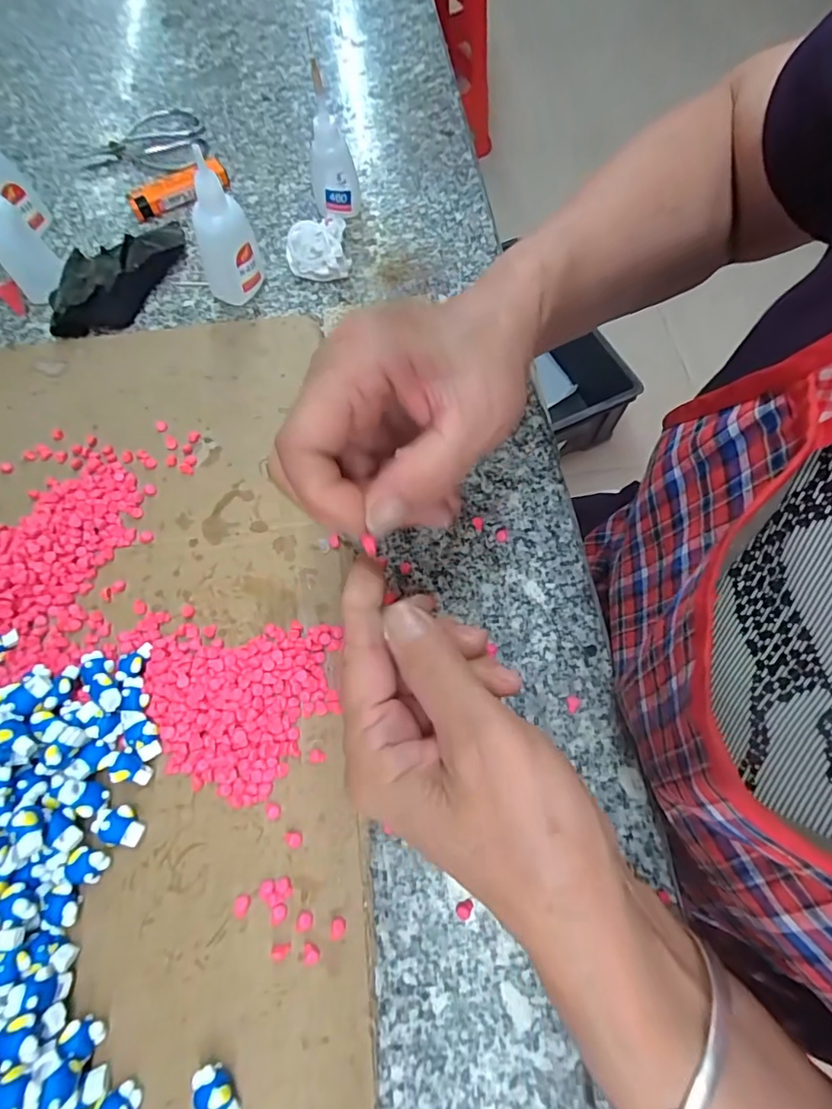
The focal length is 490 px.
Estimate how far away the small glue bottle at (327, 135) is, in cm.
34.8
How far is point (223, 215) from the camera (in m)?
0.308
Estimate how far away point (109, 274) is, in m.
0.344
